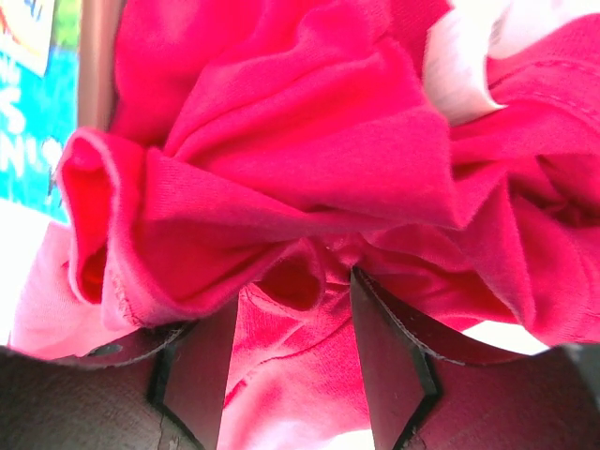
1. Where along the depth axis is the red cloth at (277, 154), counting from the camera? Tell me briefly.
91 millimetres or so.
2. For the red cloth, what's the left/right correction for the gripper? Tell me briefly.
Best guess: 3 millimetres to the left.
